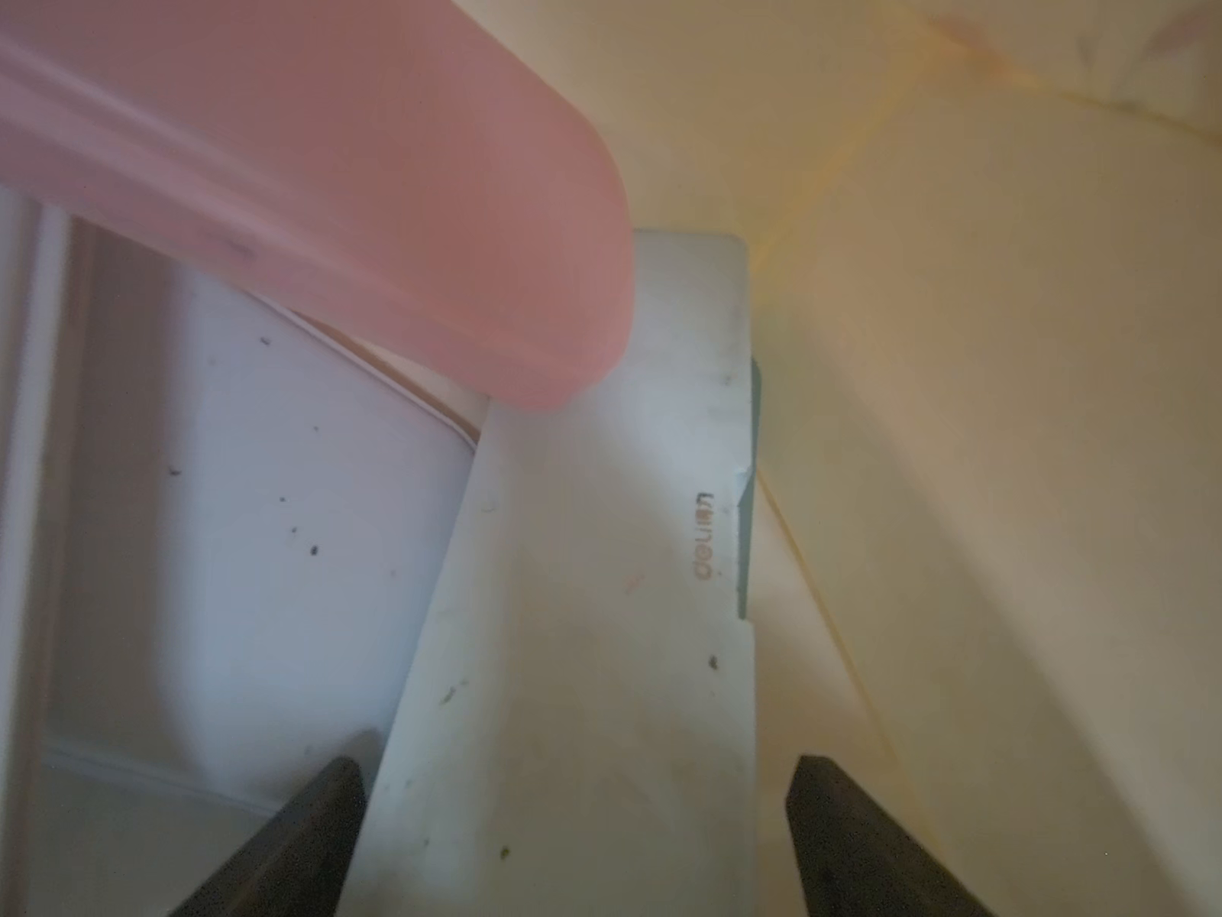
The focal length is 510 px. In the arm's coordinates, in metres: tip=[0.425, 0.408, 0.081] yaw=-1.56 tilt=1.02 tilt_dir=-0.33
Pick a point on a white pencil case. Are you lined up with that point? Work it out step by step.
White pencil case: at (578, 636)
Going straight down, the gripper lands at: (579, 776)
Offset right in the image ≈ -0.003 m
Offset up in the image ≈ 0.022 m
Image right, in the arm's axes = (cos(yaw), sin(yaw)) = (cos(-1.56), sin(-1.56)) = (0.011, -1.000)
Image up, in the arm's axes = (-sin(yaw), cos(yaw)) = (1.000, 0.011)
Move = offset right · image right + offset up · image up = -0.003 · (0.011, -1.000) + 0.022 · (1.000, 0.011) = (0.022, 0.003) m
New position = tip + move = (0.425, 0.408) + (0.022, 0.003) = (0.447, 0.411) m
Distance to move = √(0.022² + 0.003²) = 0.022 m
Lined up (within 0.02 m)? 0.022 ≥ 0.02, so no
